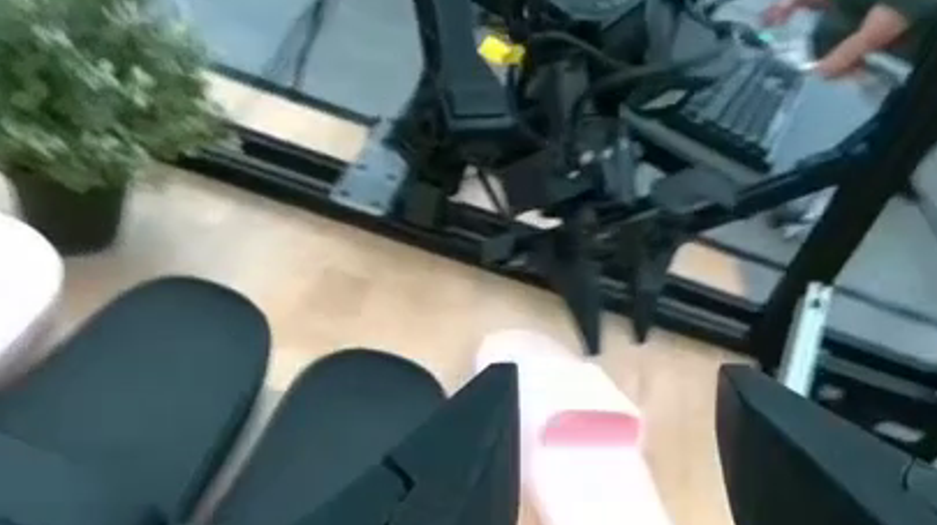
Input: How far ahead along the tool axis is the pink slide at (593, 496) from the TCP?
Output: roughly 33.3 cm
